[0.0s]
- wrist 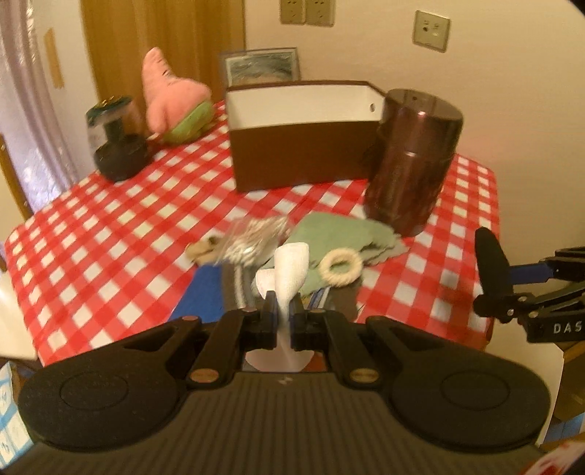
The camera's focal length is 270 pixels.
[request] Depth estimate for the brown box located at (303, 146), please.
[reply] 41 centimeters.
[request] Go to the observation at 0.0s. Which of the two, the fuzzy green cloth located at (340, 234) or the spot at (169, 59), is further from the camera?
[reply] The spot at (169, 59).
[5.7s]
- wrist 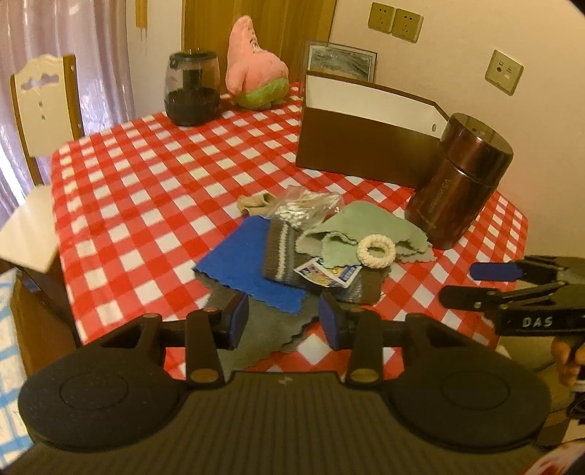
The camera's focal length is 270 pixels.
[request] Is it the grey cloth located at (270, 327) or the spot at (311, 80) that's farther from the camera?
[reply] The spot at (311, 80), I'd say.
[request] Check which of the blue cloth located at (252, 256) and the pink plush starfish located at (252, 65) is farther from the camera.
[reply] Probably the pink plush starfish.
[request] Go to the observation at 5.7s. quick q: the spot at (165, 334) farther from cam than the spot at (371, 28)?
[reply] No
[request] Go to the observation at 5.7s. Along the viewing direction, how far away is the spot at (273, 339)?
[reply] It's about 25 centimeters away.
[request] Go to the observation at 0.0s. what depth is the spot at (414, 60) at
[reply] It's about 51 centimeters away.
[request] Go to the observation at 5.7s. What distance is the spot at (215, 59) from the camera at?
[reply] 47 centimeters.
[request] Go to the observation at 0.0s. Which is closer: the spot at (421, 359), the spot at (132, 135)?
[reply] It looks like the spot at (421, 359) is nearer.
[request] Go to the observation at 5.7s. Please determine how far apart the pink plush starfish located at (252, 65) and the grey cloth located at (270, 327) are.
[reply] roughly 54 centimeters
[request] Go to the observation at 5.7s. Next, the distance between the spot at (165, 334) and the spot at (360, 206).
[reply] It comes to 33 centimeters.
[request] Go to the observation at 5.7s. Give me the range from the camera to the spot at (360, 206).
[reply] Depth: 37 centimeters.
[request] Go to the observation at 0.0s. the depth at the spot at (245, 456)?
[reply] The spot at (245, 456) sits about 4 centimeters away.
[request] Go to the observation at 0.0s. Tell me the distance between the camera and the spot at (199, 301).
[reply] Close to 28 centimeters.
